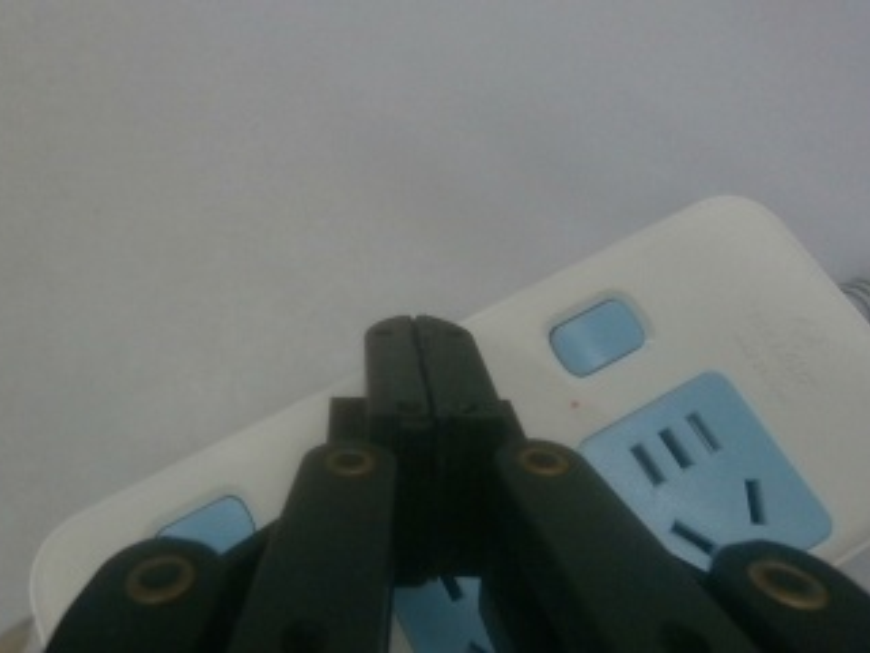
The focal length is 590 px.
### If one arm comes in from the left edge of the photo and another from the right, which arm is nearer to the blue button at 599,333, left or right?
Right

### In standard image coordinates, where y grows downward, which of the blue socket or the blue button at 599,333 has the smaller y value?
The blue button

